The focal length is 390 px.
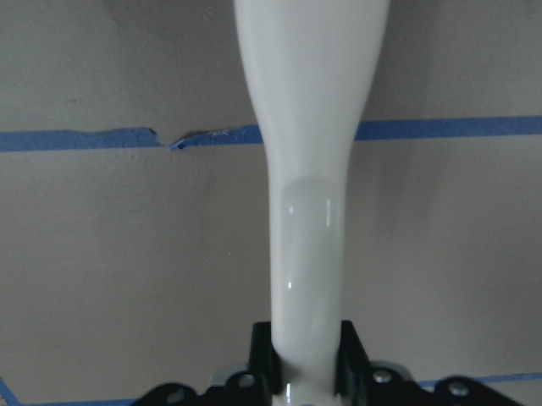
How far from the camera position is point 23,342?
0.875 feet

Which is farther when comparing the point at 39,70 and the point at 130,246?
the point at 130,246

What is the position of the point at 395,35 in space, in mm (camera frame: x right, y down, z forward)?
(49, -68, 158)

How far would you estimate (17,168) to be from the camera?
0.609ft

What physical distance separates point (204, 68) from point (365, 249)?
134mm

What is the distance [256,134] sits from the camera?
18.2cm

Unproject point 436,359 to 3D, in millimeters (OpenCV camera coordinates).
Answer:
(129, 123, 309)

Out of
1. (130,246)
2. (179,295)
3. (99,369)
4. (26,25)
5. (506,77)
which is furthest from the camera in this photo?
(99,369)

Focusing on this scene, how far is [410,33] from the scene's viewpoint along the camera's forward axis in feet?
0.52

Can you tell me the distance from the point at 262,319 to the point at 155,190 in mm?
120

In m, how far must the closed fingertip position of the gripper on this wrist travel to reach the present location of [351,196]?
0.08

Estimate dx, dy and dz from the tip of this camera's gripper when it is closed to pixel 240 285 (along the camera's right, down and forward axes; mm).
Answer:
(-32, -7, 83)

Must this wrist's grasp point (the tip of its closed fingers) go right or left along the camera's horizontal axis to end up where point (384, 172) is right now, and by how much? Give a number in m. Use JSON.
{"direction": "right", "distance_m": 0.044}

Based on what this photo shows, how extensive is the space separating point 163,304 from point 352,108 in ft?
0.61

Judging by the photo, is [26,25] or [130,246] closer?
[26,25]

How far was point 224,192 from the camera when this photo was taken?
0.658 ft

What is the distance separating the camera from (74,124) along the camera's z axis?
174 mm

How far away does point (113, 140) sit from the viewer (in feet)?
0.59

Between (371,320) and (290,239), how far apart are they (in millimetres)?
174

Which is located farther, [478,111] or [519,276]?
[519,276]

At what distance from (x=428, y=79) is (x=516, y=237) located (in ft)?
0.40

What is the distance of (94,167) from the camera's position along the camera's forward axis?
0.19m

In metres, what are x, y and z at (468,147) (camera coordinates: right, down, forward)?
(0.096, -0.028, 0.192)

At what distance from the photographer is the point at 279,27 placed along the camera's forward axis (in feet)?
0.34

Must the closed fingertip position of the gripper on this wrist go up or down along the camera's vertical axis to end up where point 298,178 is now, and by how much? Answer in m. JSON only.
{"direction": "up", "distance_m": 0.066}

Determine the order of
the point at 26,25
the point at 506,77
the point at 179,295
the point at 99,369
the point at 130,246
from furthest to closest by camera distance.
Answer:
1. the point at 99,369
2. the point at 179,295
3. the point at 130,246
4. the point at 506,77
5. the point at 26,25

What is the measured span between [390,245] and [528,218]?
0.257 ft
